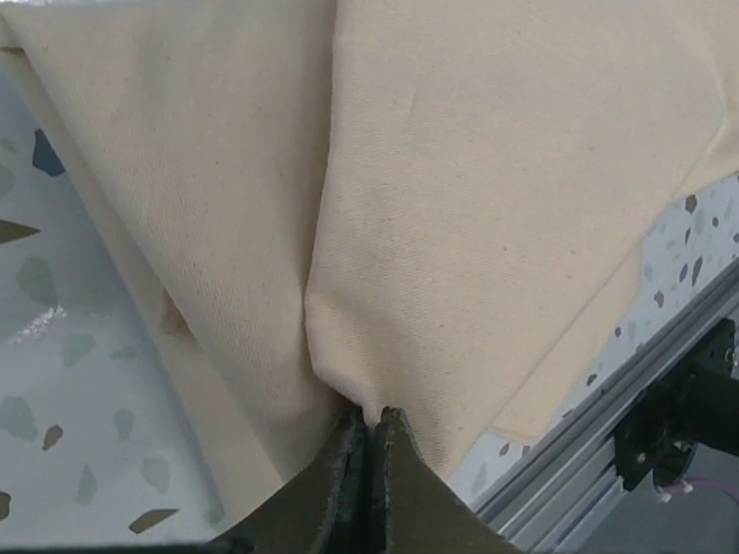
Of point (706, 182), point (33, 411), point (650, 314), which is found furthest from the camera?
point (650, 314)

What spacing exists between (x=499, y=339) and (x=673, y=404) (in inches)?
16.41

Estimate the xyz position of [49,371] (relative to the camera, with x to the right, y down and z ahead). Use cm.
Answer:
(-10.4, 3.1, 20.4)

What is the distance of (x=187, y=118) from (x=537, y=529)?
15.14 inches

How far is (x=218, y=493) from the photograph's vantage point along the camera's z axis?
25.0cm

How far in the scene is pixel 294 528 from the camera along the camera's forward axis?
0.078 m

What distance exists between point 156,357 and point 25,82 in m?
0.098

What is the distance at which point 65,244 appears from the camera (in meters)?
0.199

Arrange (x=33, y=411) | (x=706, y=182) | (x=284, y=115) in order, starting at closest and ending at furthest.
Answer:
1. (x=284, y=115)
2. (x=33, y=411)
3. (x=706, y=182)

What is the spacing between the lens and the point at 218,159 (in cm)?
15.8

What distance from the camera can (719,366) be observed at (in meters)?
0.561

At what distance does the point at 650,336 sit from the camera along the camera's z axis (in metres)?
0.477

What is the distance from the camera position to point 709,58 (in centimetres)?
24.2

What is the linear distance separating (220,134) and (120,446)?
0.127 meters

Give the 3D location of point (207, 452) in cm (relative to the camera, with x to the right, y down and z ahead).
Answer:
(-6.1, 6.7, 23.3)

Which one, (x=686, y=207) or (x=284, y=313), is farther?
(x=686, y=207)

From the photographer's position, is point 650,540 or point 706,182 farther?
point 650,540

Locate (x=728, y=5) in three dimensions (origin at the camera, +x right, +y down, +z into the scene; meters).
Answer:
(0.148, -0.112, 0.247)

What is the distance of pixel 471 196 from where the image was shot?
0.539ft

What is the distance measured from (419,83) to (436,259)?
0.049m

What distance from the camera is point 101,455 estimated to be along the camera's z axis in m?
0.220

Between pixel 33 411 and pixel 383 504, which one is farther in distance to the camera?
pixel 33 411

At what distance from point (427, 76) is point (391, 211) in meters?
0.043
